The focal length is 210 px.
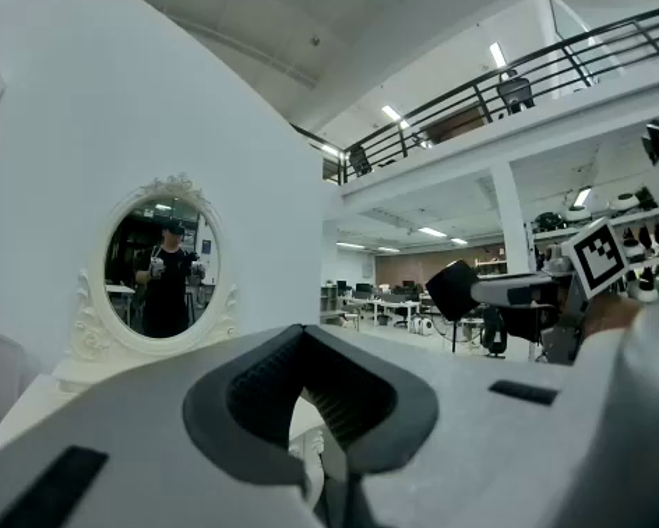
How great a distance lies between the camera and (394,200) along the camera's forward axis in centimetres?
338.6

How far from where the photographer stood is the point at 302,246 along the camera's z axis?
1.18 metres

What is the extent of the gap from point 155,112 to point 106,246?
0.62m

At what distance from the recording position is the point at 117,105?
447mm

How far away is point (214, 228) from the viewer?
79.5cm

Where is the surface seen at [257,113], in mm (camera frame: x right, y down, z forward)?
(-394, -850, 957)

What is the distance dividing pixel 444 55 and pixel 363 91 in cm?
190.8

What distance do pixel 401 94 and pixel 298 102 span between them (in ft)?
8.60

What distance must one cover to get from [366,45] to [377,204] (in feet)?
10.90

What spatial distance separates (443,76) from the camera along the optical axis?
3229 millimetres

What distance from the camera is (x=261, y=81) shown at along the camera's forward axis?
142.87 inches

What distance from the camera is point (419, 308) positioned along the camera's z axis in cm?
593.5

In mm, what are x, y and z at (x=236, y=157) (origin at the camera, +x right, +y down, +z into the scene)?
(-448, -516, 872)

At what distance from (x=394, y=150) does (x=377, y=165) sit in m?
0.41

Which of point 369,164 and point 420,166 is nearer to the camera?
point 420,166

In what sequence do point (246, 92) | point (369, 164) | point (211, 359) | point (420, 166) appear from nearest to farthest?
1. point (211, 359)
2. point (246, 92)
3. point (420, 166)
4. point (369, 164)

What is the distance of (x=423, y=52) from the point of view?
2.48 metres

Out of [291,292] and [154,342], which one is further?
[291,292]

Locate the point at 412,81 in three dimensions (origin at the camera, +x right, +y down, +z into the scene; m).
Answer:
(2.015, -3.898, 3.526)

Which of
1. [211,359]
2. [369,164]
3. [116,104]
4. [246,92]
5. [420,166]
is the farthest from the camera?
[369,164]

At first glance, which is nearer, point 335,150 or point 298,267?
point 298,267

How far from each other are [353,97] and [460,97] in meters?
2.22

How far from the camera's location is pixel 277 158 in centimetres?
105.3
